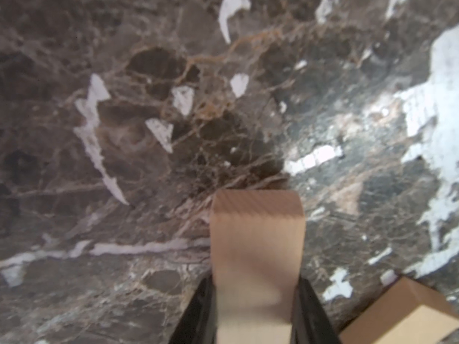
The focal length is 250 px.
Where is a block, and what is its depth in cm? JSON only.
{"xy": [256, 220], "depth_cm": 7.5}
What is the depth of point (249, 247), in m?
0.079
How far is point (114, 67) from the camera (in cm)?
6.9
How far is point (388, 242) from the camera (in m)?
0.108
